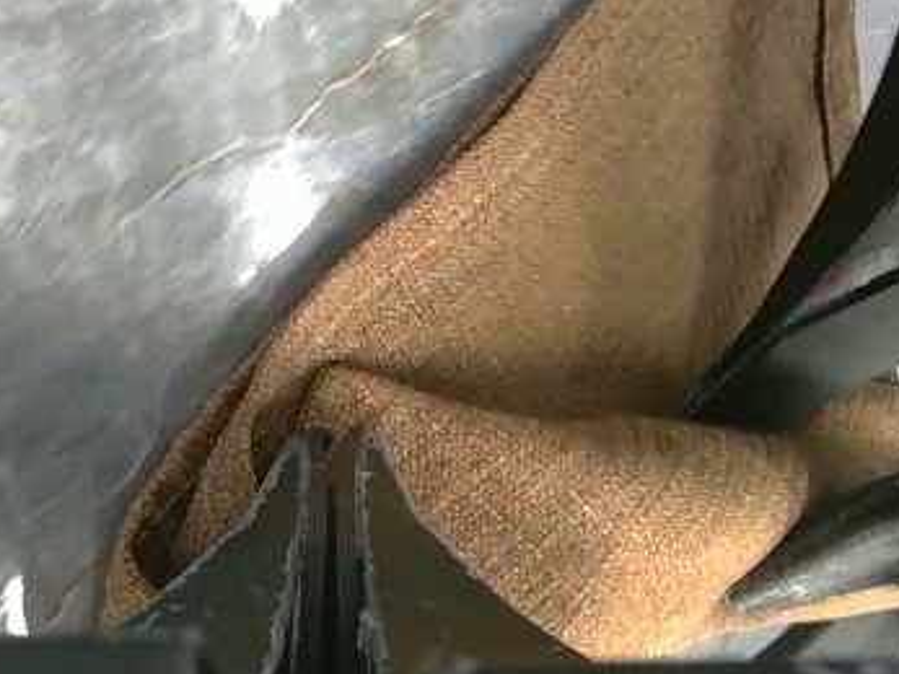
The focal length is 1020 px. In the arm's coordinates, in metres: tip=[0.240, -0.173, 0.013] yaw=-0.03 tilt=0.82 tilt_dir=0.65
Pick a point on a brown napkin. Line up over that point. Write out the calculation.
Brown napkin: at (524, 327)
Going straight down, the gripper lands at: (302, 438)
Error right in the image ≈ 0.047 m
Error up in the image ≈ 0.005 m
Image right, in the arm's axes = (cos(yaw), sin(yaw)) = (cos(-0.03), sin(-0.03)) = (1.000, -0.030)
Image up, in the arm's axes = (-sin(yaw), cos(yaw)) = (0.030, 1.000)
Move = error right × image right + error up × image up = 0.047 × (1.000, -0.030) + 0.005 × (0.030, 1.000) = (0.047, 0.004) m
Target = tip + move = (0.240, -0.173) + (0.047, 0.004) = (0.287, -0.169) m
Distance to move = √(0.047² + 0.004²) = 0.047 m
Lined up already (within 0.02 m)? 0.047 ≥ 0.02, so no
